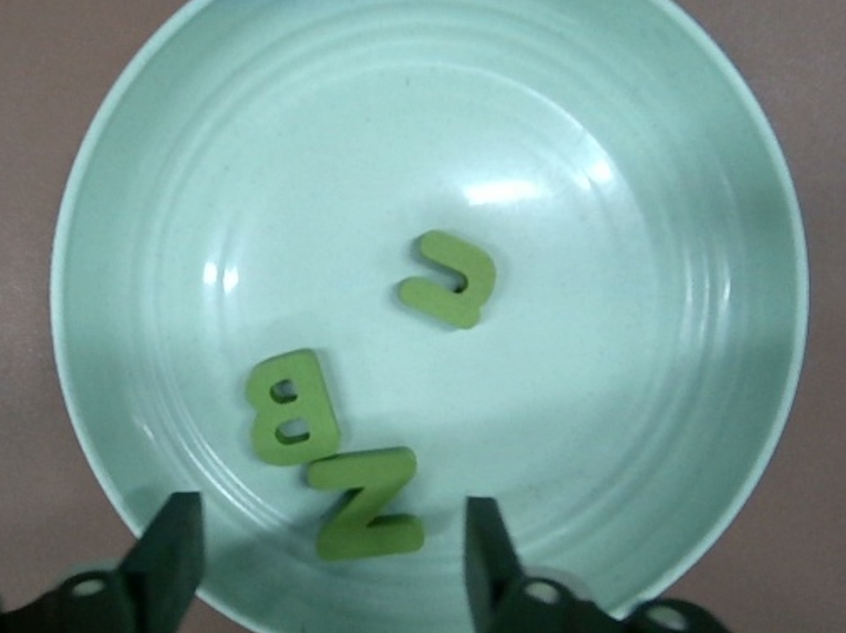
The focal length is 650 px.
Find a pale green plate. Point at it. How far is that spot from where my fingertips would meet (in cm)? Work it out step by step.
Where the fingertips would meet: pixel (333, 542), depth ≈ 16.4 cm
Pale green plate: pixel (126, 173), depth ≈ 17.2 cm
Forward = object depth − fingertip depth = 17.2 − 16.4 = 0.8 cm
Right of the fingertips ≈ -5.5 cm
Down from the fingertips ≈ -9.5 cm
Straight-line distance = √(forward² + right² + down²) = √(0.8² + (-5.5)² + (-9.5)²) = 11.0 cm
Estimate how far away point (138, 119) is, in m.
0.169
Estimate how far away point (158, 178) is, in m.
0.178
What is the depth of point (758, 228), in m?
0.174
